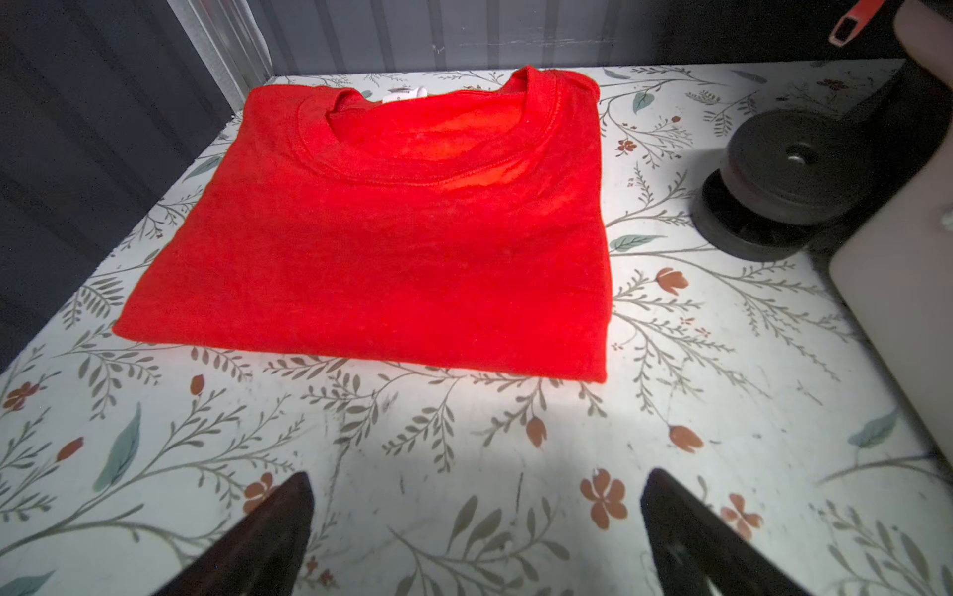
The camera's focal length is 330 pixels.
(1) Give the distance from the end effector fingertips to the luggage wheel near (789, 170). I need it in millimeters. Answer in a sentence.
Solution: Right now, the luggage wheel near (789, 170) is 185 mm from the gripper tips.
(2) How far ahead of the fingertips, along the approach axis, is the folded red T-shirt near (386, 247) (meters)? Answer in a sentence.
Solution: The fingertips would draw level with the folded red T-shirt near (386, 247) after a forward move of 0.104 m.
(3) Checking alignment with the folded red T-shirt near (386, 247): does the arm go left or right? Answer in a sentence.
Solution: Relative to the end effector, the folded red T-shirt near (386, 247) falls on the left.
